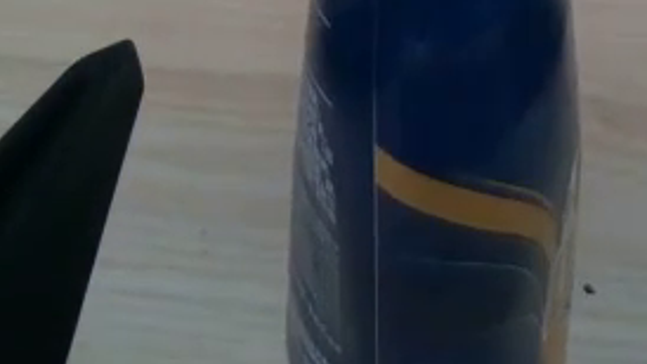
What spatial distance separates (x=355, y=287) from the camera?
0.378 ft

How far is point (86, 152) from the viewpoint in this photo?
0.103m

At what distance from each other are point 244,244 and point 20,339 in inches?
5.71

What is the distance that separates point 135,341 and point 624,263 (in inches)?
5.36

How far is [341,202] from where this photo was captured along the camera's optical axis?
0.109 m

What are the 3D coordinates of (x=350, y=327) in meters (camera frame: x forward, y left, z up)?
(0.121, -0.004, -0.022)

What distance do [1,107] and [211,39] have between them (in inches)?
3.06

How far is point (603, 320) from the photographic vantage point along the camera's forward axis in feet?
0.681

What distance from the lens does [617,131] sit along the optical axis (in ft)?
0.832

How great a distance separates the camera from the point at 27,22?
313mm

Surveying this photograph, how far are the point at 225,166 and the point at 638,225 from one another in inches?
5.10

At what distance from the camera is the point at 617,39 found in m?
0.286

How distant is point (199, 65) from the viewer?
0.945 ft

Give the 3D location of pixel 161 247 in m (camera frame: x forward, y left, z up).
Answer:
(0.233, 0.047, -0.018)

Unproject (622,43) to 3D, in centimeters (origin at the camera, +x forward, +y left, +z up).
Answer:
(28.4, -11.4, 5.3)

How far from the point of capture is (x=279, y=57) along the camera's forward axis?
11.39 inches

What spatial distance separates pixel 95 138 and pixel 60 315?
23mm
